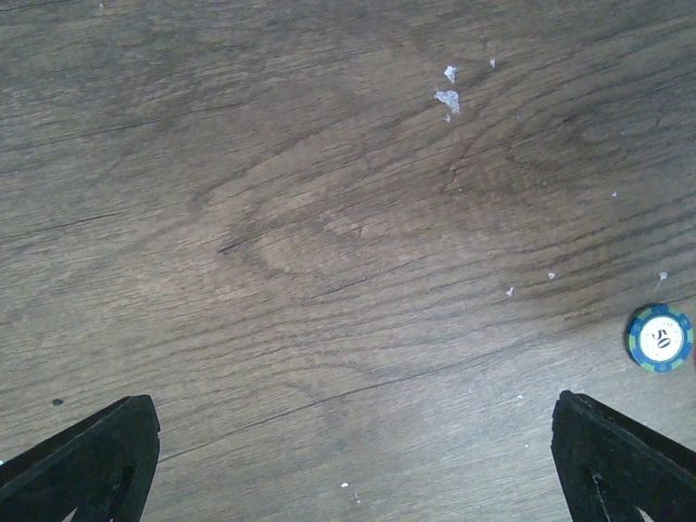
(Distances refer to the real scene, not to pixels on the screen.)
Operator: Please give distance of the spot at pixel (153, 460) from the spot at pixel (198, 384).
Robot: 0.149 meters
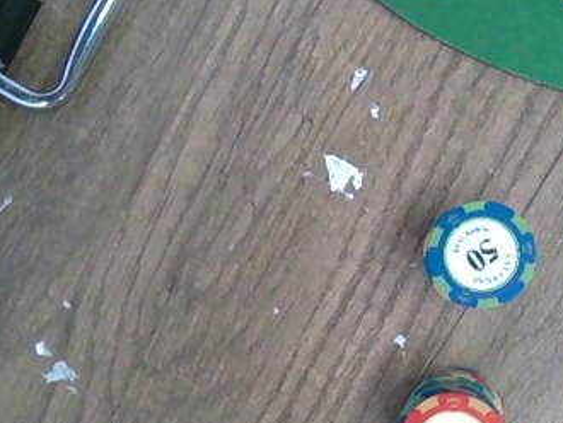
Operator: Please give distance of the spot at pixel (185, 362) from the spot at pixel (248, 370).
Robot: 0.030 meters
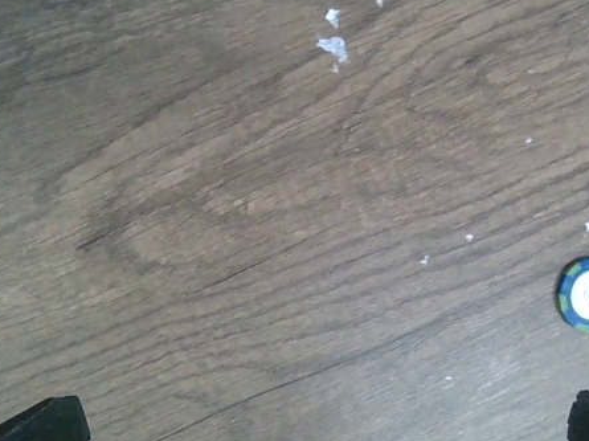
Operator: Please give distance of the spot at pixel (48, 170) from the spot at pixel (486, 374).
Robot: 0.235 meters
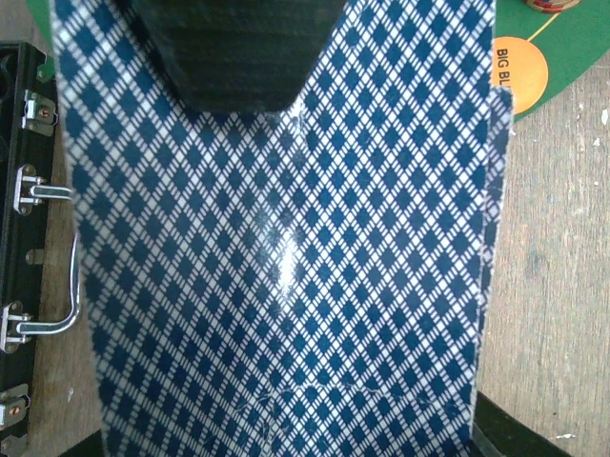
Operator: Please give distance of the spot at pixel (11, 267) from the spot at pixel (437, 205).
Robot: 0.299 meters
